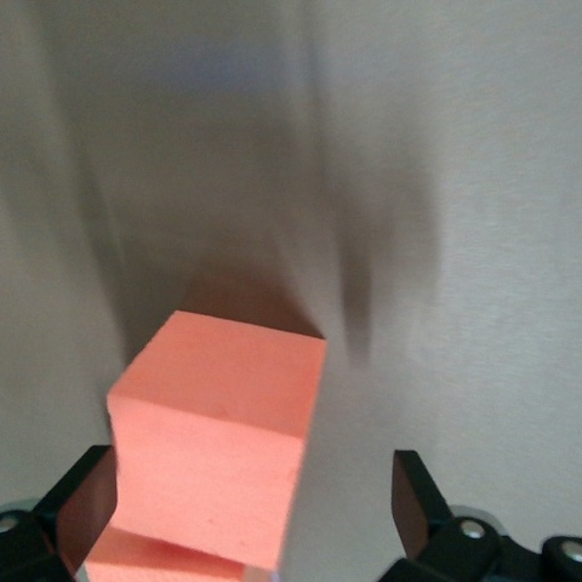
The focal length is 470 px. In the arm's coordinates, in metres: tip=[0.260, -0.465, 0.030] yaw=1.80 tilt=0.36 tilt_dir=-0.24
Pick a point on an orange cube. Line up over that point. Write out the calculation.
Orange cube: at (215, 443)
Going straight down, the gripper lands at: (255, 473)
Error right in the picture ≈ -0.007 m
Error up in the picture ≈ 0.028 m
Picture right, in the arm's axes = (cos(yaw), sin(yaw)) = (cos(1.80), sin(1.80)) = (-0.227, 0.974)
Picture up, in the arm's axes = (-sin(yaw), cos(yaw)) = (-0.974, -0.227)
Move = error right × picture right + error up × picture up = -0.007 × (-0.227, 0.974) + 0.028 × (-0.974, -0.227) = (-0.026, -0.013) m
Target = tip + move = (0.260, -0.465) + (-0.026, -0.013) = (0.234, -0.478) m
Distance to move = √((-0.026)² + (-0.013)²) = 0.029 m
Lined up before moving (within 0.02 m)? 0.029 ≥ 0.02, so no
